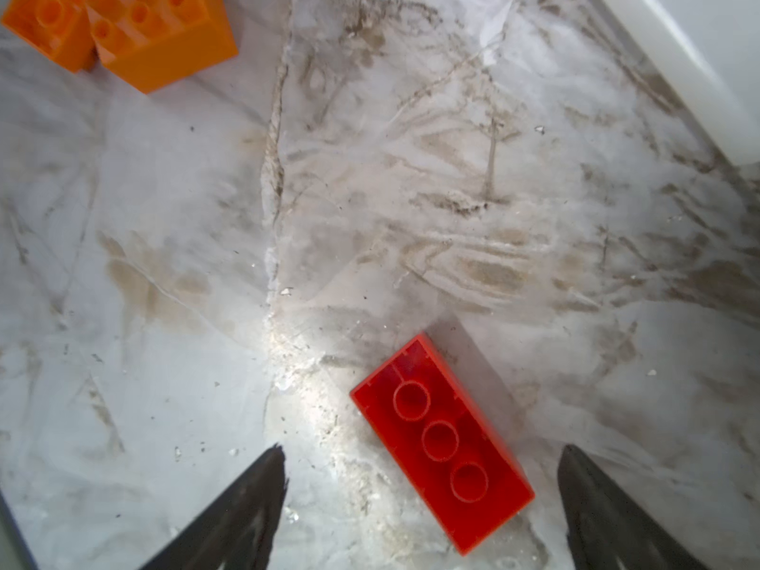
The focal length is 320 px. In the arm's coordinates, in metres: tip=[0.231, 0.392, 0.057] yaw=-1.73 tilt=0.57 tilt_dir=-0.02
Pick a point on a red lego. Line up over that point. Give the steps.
Red lego: pixel (440, 438)
Where the gripper would land: (423, 439)
Error right in the picture ≈ 0.006 m
Error up in the picture ≈ 0.000 m
Picture right, in the arm's axes = (cos(yaw), sin(yaw)) = (cos(-1.73), sin(-1.73)) = (-0.159, -0.987)
Picture up, in the arm's axes = (-sin(yaw), cos(yaw)) = (0.987, -0.159)
Move = error right * picture right + error up * picture up = 0.006 * (-0.159, -0.987) + 0.000 * (0.987, -0.159) = (-0.001, -0.006) m
Target = tip + move = (0.231, 0.392) + (-0.001, -0.006) = (0.230, 0.386) m
Length of the move = sqrt((-0.001)^2 + (-0.006)^2) = 0.006 m
Lined up before moving (within 0.02 m)? 0.006 < 0.02, so yes
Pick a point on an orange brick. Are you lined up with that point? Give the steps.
Orange brick: pixel (158, 40)
Where the gripper would land: (423, 439)
Error right in the picture ≈ -0.105 m
Error up in the picture ≈ 0.145 m
Picture right, in the arm's axes = (cos(yaw), sin(yaw)) = (cos(-1.73), sin(-1.73)) = (-0.159, -0.987)
Picture up, in the arm's axes = (-sin(yaw), cos(yaw)) = (0.987, -0.159)
Move = error right * picture right + error up * picture up = -0.105 * (-0.159, -0.987) + 0.145 * (0.987, -0.159) = (0.160, 0.081) m
Target = tip + move = (0.231, 0.392) + (0.160, 0.081) = (0.391, 0.473) m
Length of the move = sqrt(0.160^2 + 0.081^2) = 0.179 m
Lined up (within 0.02 m)? 0.179 >= 0.02, so no
